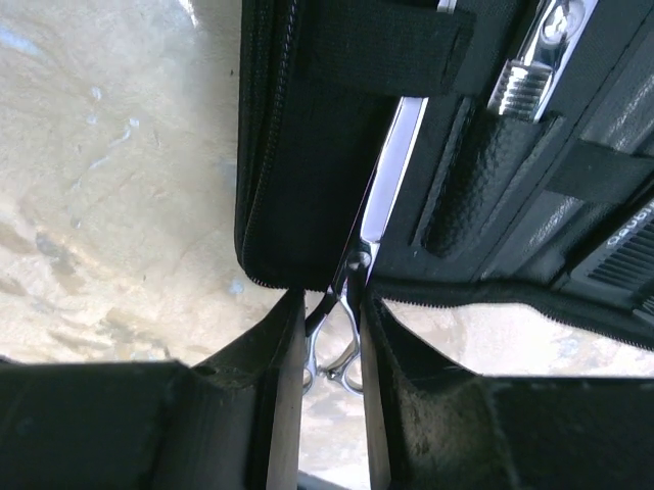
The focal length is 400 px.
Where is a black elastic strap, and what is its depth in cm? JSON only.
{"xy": [375, 46], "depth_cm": 8.5}
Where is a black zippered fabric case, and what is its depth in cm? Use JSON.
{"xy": [512, 209], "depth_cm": 12.7}
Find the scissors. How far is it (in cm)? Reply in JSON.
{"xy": [348, 285], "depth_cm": 13.3}
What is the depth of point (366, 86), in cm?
9.1
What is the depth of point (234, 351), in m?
0.088
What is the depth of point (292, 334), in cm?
10.5
